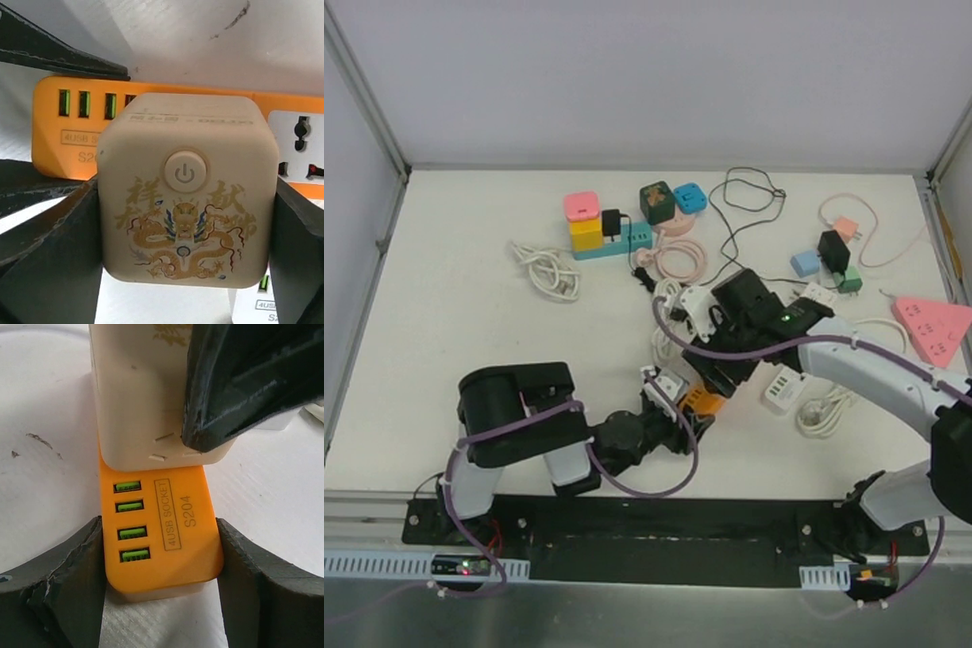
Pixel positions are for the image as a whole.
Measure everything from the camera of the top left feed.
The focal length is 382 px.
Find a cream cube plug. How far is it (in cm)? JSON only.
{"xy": [187, 204], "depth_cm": 11.2}
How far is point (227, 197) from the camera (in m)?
0.111
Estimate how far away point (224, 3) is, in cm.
19.5
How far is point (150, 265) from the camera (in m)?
0.117
